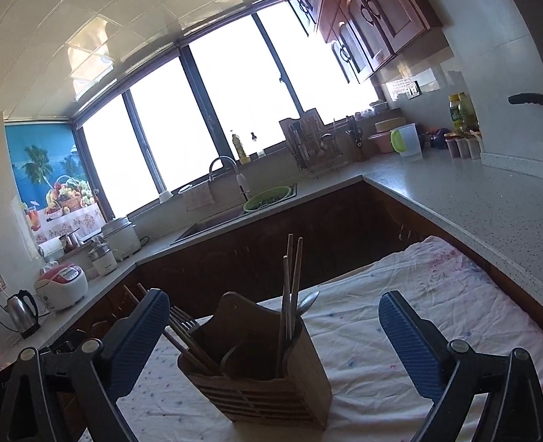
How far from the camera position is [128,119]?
1963 mm

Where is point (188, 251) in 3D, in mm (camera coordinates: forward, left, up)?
(1416, 472, -172)

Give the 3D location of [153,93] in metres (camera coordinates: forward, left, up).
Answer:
(1.905, 1.037, 1.106)

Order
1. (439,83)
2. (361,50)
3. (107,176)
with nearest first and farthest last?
(439,83) < (361,50) < (107,176)

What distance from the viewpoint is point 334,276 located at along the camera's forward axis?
137.7cm

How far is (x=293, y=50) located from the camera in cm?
171.4

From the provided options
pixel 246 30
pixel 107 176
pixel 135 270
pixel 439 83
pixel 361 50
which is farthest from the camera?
pixel 107 176

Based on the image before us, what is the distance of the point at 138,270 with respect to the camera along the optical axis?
147.6cm

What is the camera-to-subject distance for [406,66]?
1099 mm

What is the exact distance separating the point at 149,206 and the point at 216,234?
108.1cm

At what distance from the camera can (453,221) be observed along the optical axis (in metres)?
0.438

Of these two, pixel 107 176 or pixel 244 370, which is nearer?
pixel 244 370

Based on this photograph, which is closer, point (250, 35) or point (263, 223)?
point (263, 223)

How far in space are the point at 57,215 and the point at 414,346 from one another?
232.7 centimetres

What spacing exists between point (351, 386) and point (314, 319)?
0.577 feet

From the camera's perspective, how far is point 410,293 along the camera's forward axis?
39.8cm

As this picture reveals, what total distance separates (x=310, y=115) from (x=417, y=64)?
0.768 m

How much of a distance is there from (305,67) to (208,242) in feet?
4.856

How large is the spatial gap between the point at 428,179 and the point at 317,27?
1.175 metres

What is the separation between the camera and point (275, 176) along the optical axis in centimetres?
178.3

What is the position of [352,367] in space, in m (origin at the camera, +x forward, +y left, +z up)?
(0.314, -0.115, -0.208)

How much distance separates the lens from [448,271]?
1.287ft

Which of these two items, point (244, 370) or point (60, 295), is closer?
point (244, 370)
